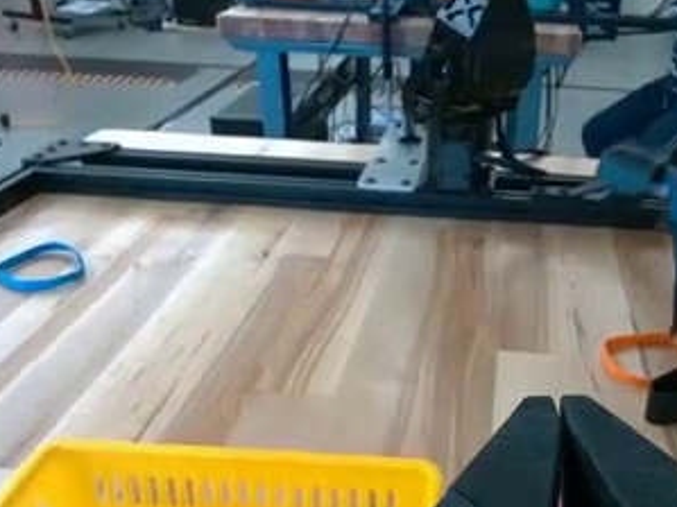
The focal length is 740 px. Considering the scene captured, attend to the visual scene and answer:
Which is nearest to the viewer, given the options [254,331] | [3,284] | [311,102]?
[254,331]

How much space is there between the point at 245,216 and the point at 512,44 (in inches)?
10.20

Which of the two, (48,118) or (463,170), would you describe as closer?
(463,170)

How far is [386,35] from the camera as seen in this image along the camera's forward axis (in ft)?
5.277

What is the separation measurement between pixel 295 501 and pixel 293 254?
308mm

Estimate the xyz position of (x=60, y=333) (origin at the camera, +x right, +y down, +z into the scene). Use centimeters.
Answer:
(-16.5, 5.0, 48.7)

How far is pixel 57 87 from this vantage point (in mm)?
4511

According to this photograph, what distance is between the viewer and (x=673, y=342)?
43.1cm

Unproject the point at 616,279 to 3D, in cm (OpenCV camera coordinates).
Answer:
(20.3, 1.8, 51.2)

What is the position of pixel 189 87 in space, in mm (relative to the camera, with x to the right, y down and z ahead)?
(-812, -936, 4506)

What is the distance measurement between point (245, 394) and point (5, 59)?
517.9 centimetres

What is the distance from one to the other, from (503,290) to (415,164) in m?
0.215

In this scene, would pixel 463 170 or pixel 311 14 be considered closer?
pixel 463 170

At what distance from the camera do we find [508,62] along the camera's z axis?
565 millimetres

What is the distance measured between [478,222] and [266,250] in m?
0.176

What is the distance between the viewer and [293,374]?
43.2 cm

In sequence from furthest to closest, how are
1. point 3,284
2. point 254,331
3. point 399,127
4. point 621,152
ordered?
point 399,127 > point 3,284 > point 254,331 > point 621,152

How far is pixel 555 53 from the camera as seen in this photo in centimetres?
155.1

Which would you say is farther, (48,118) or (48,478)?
(48,118)

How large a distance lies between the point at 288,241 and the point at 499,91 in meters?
0.203

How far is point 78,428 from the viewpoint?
1.315ft

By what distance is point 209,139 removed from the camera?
0.826 m

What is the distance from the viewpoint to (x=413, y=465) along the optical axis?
0.268 metres
